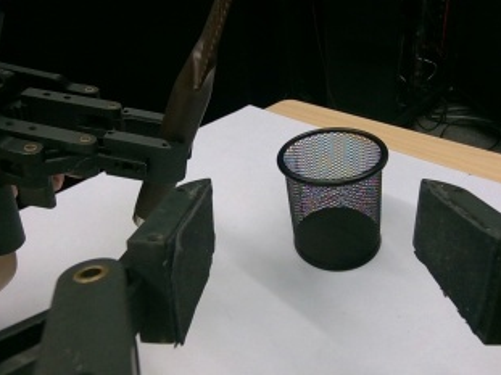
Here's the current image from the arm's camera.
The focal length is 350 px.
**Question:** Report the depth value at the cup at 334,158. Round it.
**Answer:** approx. 33 cm

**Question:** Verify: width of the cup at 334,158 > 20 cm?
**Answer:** no

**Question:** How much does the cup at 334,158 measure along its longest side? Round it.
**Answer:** approx. 13 cm

